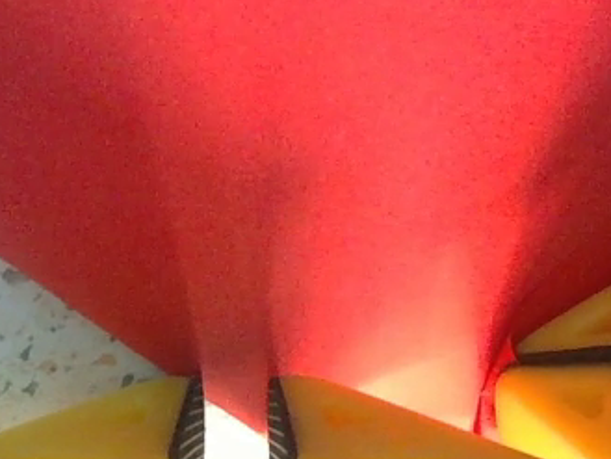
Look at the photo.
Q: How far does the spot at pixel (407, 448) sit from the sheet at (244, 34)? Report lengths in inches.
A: 1.7 in.
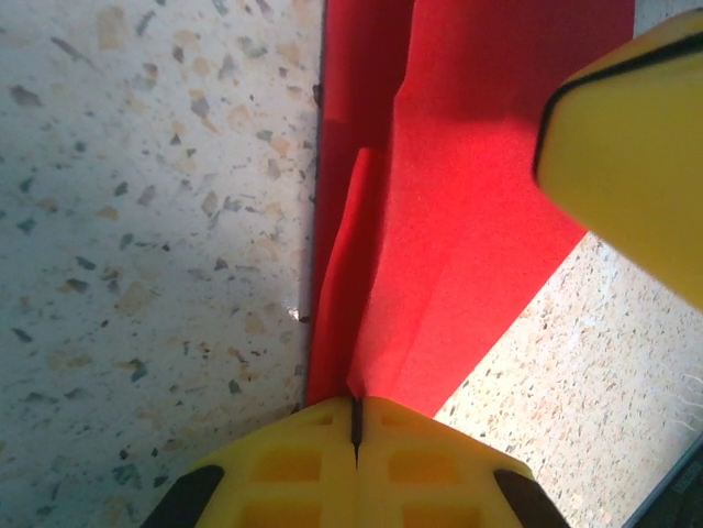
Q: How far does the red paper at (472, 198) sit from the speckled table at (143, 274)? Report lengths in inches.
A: 2.9 in.
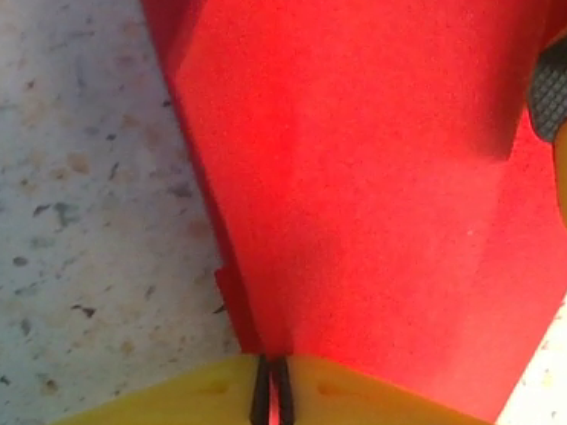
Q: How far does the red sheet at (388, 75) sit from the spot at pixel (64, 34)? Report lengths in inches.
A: 2.0 in.
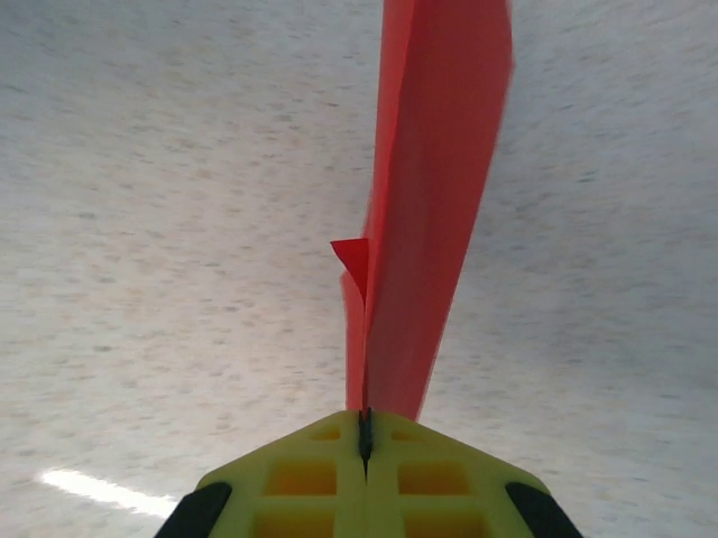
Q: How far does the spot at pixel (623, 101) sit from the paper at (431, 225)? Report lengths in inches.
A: 5.7 in.
